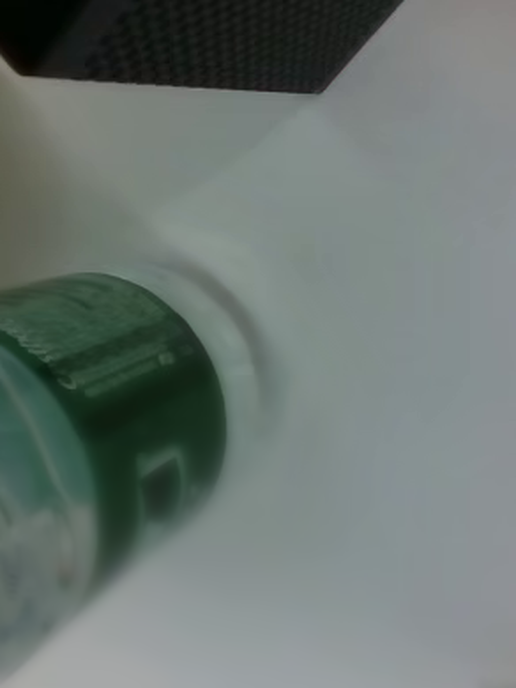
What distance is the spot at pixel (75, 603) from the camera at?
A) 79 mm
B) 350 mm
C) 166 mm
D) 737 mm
C

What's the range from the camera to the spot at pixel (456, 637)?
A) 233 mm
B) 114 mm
A

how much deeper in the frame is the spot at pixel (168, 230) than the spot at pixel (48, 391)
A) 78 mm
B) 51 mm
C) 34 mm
A

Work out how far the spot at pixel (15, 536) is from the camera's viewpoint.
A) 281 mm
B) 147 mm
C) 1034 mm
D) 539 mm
B

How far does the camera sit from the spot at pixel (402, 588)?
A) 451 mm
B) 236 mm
B

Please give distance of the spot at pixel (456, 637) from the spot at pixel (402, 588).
16 mm

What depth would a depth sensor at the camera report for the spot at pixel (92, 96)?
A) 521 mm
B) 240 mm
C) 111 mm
B

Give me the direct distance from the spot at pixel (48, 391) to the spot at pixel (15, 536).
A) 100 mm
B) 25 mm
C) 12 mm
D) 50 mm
B

